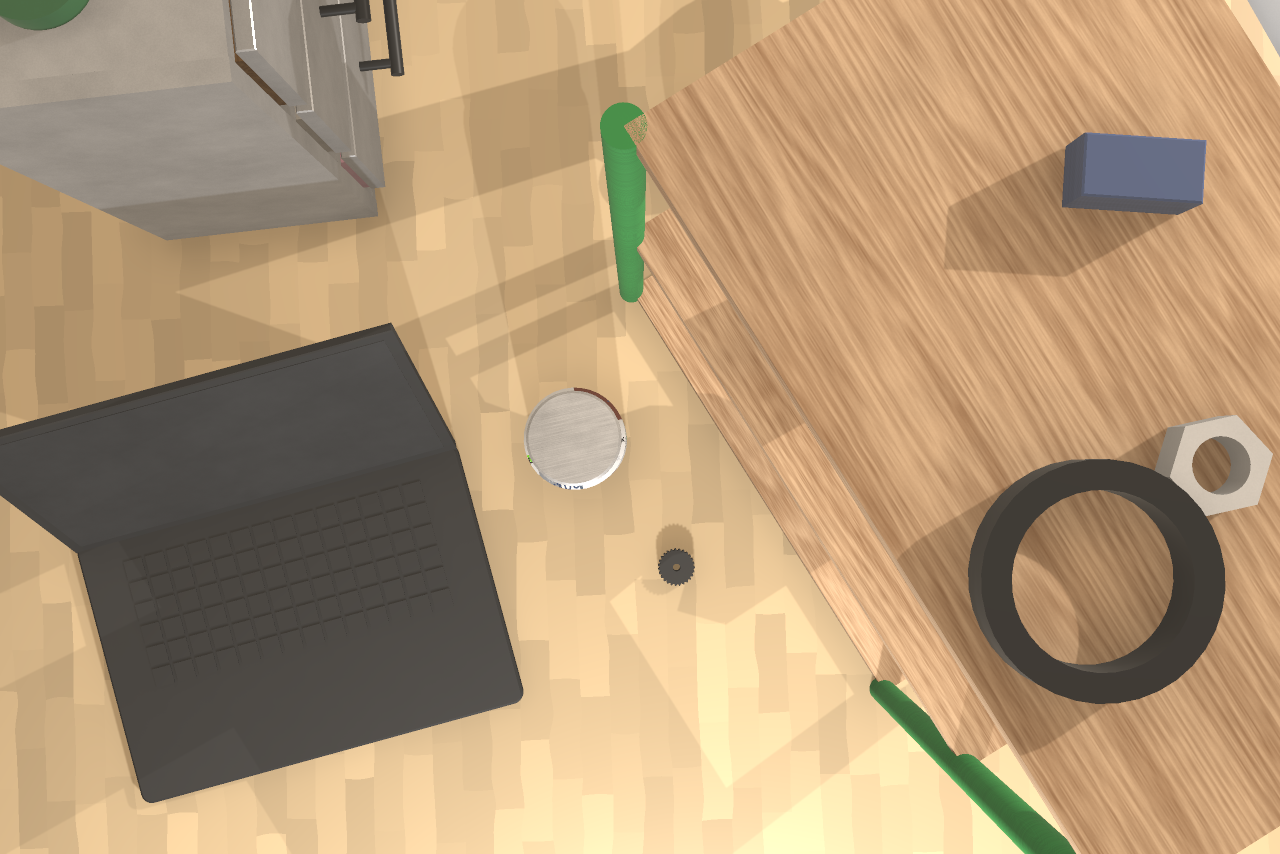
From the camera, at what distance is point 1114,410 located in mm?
626

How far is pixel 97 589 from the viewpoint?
4.063ft

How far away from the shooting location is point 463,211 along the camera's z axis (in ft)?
4.12

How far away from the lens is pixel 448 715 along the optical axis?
123.7 centimetres

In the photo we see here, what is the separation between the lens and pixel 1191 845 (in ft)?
2.04

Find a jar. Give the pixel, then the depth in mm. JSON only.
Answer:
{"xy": [575, 438], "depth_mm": 1118}

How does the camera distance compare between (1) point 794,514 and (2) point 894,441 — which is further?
(1) point 794,514

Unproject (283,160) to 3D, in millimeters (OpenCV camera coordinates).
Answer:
(-248, -186, 1008)

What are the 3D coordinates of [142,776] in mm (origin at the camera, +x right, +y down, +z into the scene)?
(-425, 298, 1235)

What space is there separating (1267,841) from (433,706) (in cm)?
72.7

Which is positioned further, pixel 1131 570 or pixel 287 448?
pixel 287 448

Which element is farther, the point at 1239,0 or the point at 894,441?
the point at 1239,0

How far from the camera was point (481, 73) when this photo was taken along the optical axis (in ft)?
4.13

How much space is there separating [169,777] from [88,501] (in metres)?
0.25

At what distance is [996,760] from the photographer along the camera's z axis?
1248 mm

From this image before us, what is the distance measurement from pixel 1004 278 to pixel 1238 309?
0.10 meters

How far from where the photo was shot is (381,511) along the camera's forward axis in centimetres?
124.0

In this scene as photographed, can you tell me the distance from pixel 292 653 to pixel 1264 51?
99.0cm
